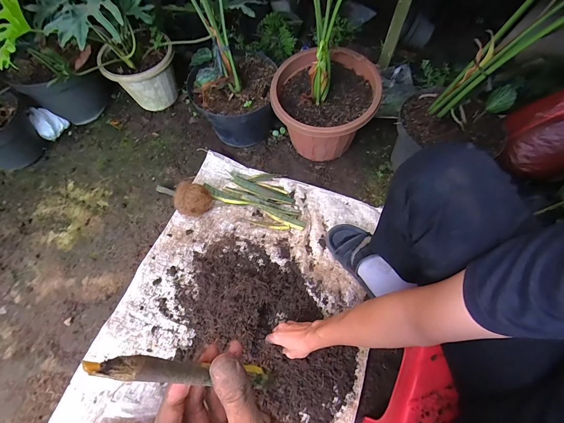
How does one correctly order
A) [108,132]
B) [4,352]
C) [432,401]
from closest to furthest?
[432,401], [4,352], [108,132]

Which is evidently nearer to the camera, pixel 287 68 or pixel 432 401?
pixel 432 401

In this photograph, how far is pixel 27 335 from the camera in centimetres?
69.3

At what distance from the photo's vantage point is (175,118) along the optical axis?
3.375ft

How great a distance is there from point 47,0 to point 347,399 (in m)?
1.150

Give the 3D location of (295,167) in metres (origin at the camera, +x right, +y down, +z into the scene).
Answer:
(0.046, -0.148, 0.940)

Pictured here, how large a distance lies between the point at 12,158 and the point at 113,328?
670mm

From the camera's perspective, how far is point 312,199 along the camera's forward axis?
2.830 feet

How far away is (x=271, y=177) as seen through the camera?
35.32 inches

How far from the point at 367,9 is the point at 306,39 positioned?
0.416 m

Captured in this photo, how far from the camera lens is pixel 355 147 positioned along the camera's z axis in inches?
37.25

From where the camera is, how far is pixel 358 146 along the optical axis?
0.948 meters

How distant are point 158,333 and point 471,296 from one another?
0.681m

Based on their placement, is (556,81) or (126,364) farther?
(556,81)

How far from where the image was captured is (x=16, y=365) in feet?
2.153

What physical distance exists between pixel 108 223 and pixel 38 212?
0.231 metres

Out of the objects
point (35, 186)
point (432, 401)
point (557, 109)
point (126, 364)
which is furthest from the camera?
point (35, 186)

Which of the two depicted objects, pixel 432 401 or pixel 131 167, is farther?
pixel 131 167

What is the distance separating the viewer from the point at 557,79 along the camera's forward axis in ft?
3.220

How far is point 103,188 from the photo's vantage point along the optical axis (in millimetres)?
894

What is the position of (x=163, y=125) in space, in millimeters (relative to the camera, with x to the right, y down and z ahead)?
(-427, -312, 1013)

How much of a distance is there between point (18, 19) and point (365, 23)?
4.423 ft

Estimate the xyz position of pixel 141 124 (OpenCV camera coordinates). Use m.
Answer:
(-0.512, -0.317, 1.024)
